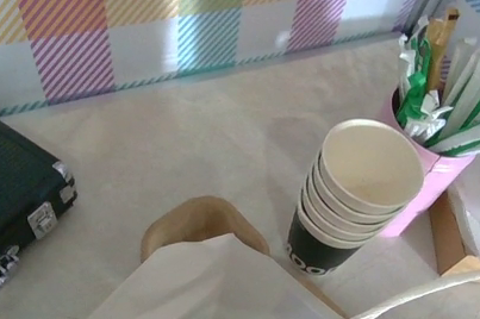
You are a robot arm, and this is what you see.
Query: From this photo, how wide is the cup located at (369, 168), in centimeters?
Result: 8.6 cm.
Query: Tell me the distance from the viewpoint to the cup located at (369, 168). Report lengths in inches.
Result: 15.9 in.
